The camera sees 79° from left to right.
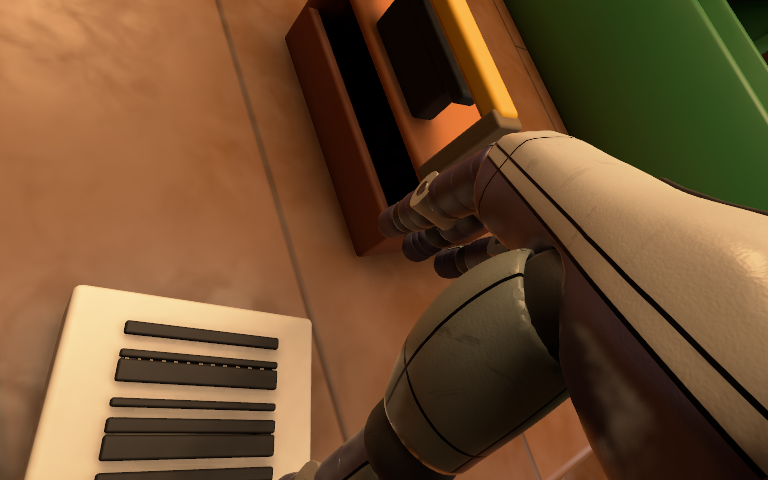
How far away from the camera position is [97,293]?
177 mm

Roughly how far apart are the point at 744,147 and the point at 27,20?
0.59 meters

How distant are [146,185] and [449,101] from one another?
169mm

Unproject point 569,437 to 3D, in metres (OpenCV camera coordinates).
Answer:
(0.144, 0.153, 0.363)

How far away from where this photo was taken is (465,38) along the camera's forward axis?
22.6 centimetres

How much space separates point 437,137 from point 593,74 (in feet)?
1.30

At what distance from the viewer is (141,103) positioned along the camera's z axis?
259mm

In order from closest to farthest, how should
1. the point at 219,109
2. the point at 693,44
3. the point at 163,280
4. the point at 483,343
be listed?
1. the point at 483,343
2. the point at 163,280
3. the point at 219,109
4. the point at 693,44

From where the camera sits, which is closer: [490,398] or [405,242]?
[490,398]

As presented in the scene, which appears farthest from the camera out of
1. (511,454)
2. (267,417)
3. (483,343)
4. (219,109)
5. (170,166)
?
(511,454)

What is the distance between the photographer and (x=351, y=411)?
0.853 ft

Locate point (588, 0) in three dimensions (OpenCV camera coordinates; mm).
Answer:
(250, -293, 574)

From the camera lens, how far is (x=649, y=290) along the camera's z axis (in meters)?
0.06

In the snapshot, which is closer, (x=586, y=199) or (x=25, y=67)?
(x=586, y=199)

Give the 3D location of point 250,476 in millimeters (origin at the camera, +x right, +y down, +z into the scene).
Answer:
(-51, 91, 180)

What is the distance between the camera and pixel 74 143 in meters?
0.23

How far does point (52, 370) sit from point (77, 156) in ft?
0.37

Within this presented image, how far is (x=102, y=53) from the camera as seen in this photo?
0.26 metres

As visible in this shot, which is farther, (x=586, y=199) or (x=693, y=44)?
(x=693, y=44)

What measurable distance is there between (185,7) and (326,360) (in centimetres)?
24.4

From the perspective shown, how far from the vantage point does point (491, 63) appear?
0.749ft

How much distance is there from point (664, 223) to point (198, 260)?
222 millimetres

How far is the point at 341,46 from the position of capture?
371 millimetres
